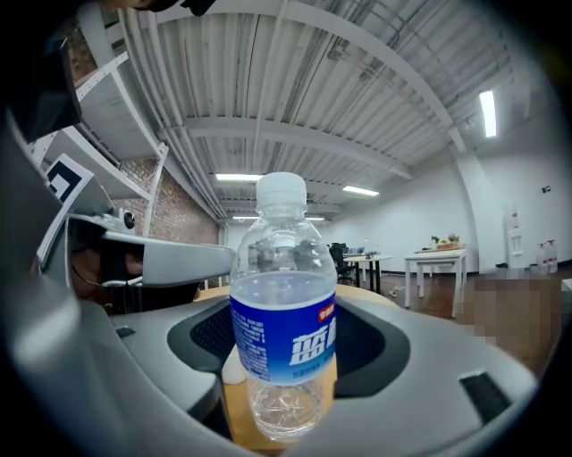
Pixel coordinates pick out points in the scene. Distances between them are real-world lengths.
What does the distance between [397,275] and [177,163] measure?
568.9cm

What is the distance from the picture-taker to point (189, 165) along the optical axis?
6.214 feet

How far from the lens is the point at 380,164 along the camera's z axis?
2308 mm

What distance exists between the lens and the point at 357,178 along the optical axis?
3.375 meters

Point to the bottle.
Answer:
(284,312)

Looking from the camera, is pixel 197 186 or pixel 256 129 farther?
pixel 197 186

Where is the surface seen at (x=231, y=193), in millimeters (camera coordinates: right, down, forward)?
(-1634, -1039, 3916)

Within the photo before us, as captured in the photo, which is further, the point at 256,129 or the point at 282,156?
the point at 282,156

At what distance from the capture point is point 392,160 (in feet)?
7.850

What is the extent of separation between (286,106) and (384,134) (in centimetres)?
180.2

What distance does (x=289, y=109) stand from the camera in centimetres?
155.1

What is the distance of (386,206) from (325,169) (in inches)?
86.04

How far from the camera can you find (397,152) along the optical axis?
219.8 centimetres

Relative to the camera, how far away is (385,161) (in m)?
2.297

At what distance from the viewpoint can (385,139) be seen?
6.359 ft

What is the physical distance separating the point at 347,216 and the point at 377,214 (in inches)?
53.37

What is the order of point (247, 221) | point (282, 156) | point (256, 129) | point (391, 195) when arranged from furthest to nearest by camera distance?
point (247, 221)
point (391, 195)
point (282, 156)
point (256, 129)

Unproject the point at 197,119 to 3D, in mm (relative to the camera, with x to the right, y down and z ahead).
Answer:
(-1251, -1551, 1423)
